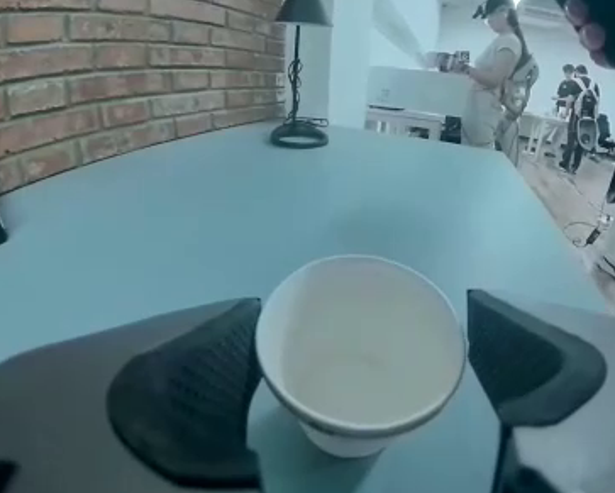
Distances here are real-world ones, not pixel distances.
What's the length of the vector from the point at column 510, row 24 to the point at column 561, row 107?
I get 343.9 centimetres.
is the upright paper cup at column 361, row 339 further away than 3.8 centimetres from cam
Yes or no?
Yes.
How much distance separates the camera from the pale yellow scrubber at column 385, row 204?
I'd need a view that shows the pale yellow scrubber, and this one doesn't.
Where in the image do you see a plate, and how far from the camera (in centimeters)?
This photo doesn't show any plate.
